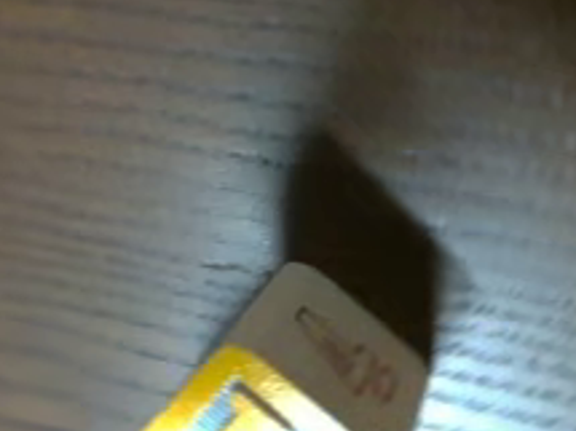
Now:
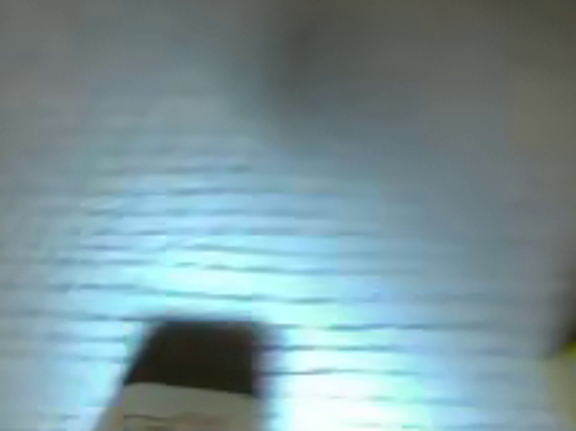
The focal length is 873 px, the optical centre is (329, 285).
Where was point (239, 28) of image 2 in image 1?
out of view
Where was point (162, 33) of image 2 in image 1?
out of view
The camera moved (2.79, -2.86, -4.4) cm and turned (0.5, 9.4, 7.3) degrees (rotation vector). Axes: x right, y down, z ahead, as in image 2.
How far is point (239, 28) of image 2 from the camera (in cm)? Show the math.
Same point in image 1: out of view, so can't triangulate
Estimated depth ≈ 14.7 cm
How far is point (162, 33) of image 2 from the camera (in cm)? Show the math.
Same point in image 1: out of view, so can't triangulate
Estimated depth ≈ 14.8 cm
